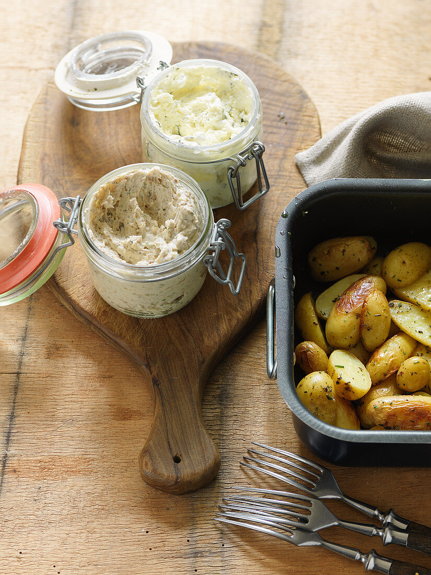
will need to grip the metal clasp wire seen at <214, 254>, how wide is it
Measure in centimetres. 2.7 centimetres
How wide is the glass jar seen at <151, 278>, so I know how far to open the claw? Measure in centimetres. The glass jar seen at <151, 278>: about 9.8 centimetres.
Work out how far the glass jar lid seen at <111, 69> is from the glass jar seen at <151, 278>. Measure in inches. Around 8.6 inches.
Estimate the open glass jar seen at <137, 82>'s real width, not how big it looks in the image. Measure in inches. I'd estimate 3.2 inches.
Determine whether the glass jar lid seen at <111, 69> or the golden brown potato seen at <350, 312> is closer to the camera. The golden brown potato is closest.
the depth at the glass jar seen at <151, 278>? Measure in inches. 19.7 inches from the camera.
